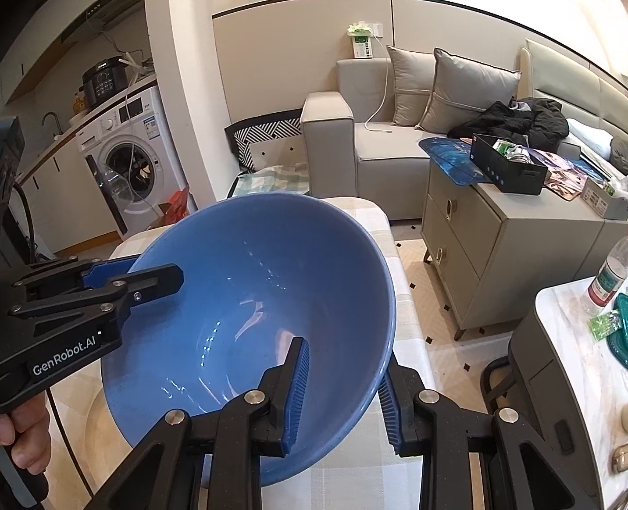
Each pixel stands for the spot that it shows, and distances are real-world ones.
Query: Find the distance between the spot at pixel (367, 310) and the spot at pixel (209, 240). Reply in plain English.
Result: Somewhere around 121 millimeters.
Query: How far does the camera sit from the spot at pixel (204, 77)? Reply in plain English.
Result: Close to 1125 millimeters.
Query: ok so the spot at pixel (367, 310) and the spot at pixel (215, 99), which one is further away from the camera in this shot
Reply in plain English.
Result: The spot at pixel (215, 99) is the farther one.
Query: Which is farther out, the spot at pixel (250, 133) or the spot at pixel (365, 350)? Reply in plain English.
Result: The spot at pixel (250, 133).
